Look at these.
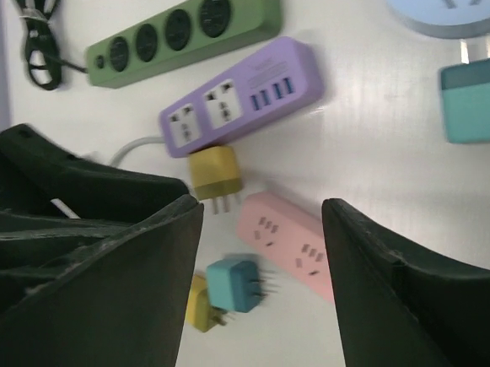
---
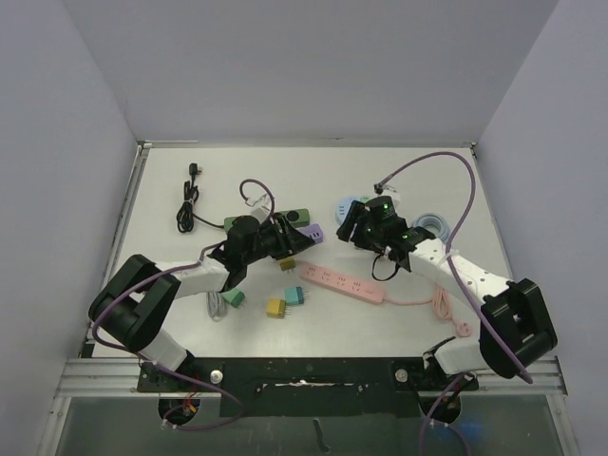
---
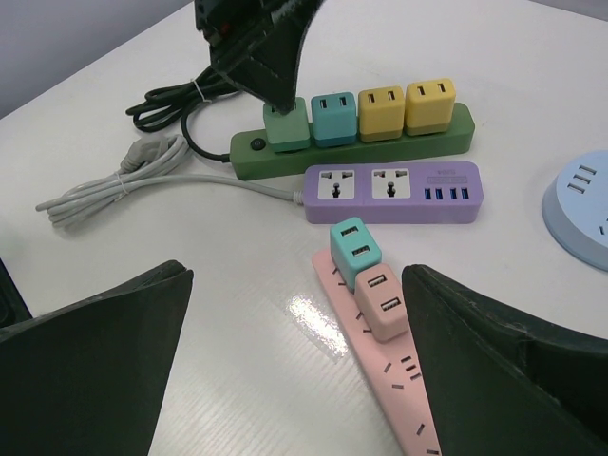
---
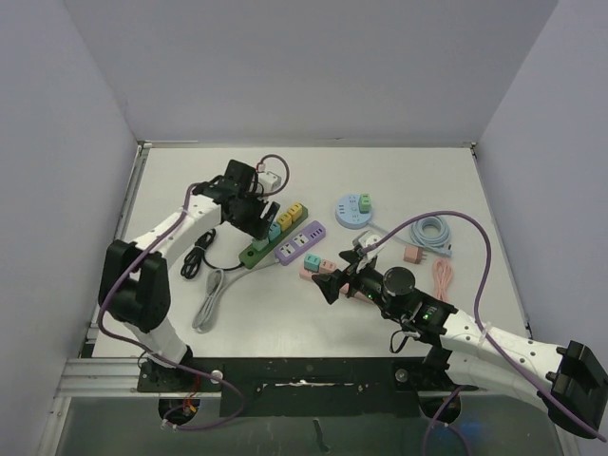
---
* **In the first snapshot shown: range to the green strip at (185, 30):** 29.2 cm
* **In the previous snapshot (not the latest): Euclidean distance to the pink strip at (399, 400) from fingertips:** 15.3 cm
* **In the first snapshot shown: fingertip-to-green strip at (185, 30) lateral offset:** 7.0 cm left
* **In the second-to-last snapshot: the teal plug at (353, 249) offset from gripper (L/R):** 3.8 cm right
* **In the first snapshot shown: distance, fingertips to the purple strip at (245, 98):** 13.6 cm
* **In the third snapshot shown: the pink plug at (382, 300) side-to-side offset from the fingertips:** 5.4 cm right
